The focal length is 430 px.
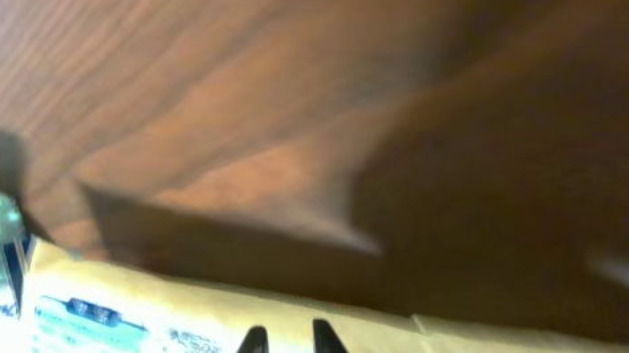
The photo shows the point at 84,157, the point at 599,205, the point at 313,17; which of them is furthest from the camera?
the point at 84,157

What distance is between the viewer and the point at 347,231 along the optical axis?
0.120 metres

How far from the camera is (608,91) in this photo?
8.7 cm

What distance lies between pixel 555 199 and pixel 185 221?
113 millimetres

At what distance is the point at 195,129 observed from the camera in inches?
5.54

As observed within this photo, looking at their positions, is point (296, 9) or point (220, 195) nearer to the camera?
point (296, 9)

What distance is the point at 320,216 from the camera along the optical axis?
0.405 ft

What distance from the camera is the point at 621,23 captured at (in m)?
0.084

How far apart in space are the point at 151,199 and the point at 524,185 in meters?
0.124

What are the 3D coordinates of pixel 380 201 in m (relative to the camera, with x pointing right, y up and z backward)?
(0.017, -0.007, -0.114)

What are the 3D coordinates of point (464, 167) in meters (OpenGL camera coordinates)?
(0.034, 0.002, -0.102)

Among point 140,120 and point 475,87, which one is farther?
point 140,120

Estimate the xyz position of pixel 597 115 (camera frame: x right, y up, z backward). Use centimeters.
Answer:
(5.4, 1.2, -8.8)

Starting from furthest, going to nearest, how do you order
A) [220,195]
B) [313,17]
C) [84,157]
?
[84,157], [220,195], [313,17]

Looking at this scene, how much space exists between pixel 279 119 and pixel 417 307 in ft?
0.208

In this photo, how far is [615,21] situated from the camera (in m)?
0.084

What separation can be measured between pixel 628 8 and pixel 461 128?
0.034m

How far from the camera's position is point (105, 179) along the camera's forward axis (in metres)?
0.171

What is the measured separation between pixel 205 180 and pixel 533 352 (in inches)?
4.06

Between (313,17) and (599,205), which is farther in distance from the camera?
(313,17)

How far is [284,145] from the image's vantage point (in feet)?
0.409

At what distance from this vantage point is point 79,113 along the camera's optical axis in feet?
0.560

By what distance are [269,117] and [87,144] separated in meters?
0.094
